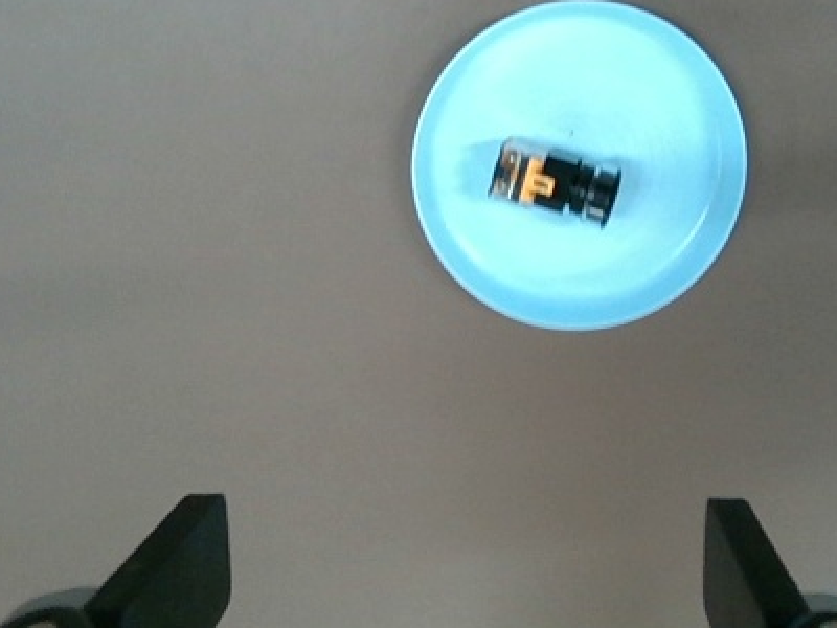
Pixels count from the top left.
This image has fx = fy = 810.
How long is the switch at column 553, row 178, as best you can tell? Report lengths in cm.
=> 6.5cm.
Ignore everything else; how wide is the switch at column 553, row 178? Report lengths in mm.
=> 28mm.
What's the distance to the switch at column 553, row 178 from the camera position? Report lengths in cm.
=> 42.8cm.
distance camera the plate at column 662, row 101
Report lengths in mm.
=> 450mm.
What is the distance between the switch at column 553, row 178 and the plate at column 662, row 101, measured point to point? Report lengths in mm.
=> 79mm.
